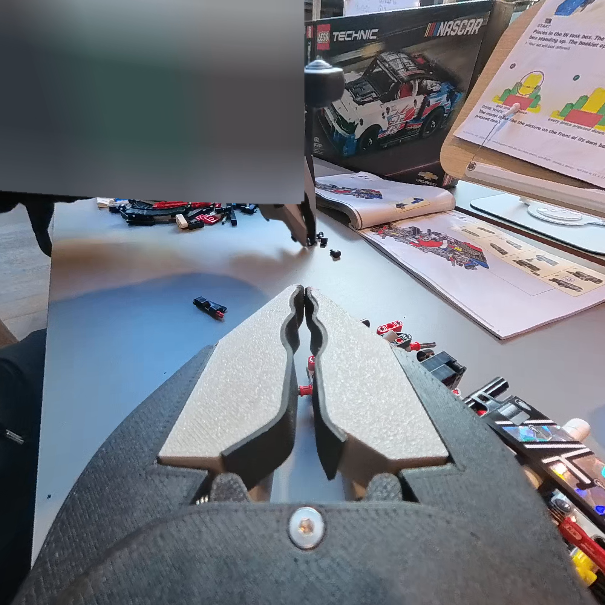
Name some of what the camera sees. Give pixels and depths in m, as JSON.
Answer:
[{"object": "part-built car", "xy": [554, 458], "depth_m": 0.110}]

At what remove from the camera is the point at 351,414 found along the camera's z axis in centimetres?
7.2

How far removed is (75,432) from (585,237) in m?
0.628

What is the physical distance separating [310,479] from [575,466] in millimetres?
121

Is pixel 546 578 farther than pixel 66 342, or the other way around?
pixel 66 342

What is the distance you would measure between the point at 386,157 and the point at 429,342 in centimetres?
55.3

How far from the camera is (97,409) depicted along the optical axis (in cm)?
20.6

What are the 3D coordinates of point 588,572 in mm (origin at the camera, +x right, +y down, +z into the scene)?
(114, 108, 113)

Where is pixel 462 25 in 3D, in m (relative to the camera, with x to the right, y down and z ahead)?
(0.246, -0.422, 0.491)

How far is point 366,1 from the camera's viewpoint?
2.767m

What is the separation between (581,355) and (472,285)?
113 millimetres

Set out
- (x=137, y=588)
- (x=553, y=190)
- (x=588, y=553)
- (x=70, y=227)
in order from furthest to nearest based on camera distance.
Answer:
(x=70, y=227) → (x=553, y=190) → (x=588, y=553) → (x=137, y=588)

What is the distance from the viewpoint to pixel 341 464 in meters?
0.070

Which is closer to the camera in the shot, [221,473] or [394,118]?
[221,473]

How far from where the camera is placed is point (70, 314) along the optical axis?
28.8cm

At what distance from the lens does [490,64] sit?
1.535 ft

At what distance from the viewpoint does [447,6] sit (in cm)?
49.7

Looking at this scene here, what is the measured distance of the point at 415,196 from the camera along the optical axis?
50.1cm
